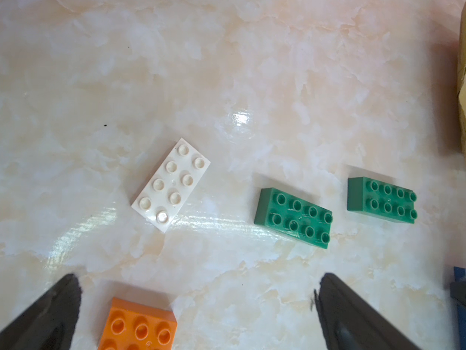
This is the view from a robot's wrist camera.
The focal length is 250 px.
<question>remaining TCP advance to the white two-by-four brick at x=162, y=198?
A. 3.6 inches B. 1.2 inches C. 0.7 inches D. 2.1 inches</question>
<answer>A</answer>
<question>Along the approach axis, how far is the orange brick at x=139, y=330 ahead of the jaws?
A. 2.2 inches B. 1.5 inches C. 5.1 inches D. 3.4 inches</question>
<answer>B</answer>
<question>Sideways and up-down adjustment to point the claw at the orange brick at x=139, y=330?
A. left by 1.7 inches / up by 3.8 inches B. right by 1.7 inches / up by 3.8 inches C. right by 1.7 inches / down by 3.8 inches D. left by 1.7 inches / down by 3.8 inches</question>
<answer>D</answer>
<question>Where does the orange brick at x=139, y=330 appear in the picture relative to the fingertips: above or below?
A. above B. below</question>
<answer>B</answer>
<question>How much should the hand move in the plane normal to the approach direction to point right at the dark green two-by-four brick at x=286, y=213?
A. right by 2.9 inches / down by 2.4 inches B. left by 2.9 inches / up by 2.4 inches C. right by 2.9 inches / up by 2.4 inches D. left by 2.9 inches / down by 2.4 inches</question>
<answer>A</answer>
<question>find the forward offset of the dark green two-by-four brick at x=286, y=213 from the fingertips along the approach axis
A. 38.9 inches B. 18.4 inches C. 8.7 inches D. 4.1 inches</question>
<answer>D</answer>
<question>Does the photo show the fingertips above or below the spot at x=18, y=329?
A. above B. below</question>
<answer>A</answer>
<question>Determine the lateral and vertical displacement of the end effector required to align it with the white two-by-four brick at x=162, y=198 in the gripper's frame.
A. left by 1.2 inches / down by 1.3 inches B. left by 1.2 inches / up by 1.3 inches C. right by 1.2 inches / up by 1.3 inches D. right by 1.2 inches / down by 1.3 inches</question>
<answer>A</answer>
